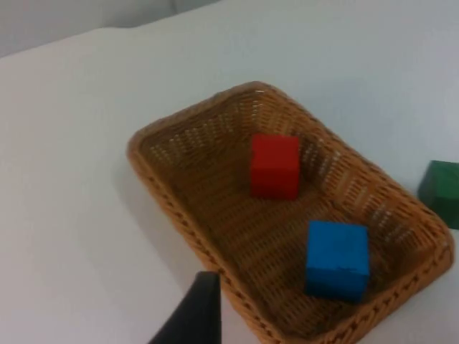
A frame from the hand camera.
Not the length, the width: how wide is the red cube at x=274, y=165? Reply in plain English.
Maybe 5.0 cm.

The basket at x=188, y=110 and the blue cube at x=337, y=257: distance? Reply in plain English.
I'd say 23.4 cm.

Estimate the distance between the camera and the basket. Reply in plain English.
Roughly 49.6 cm from the viewpoint.

Depth of the red cube at x=274, y=165 from the viewer? Reply in plain English.
Maybe 44.4 cm.

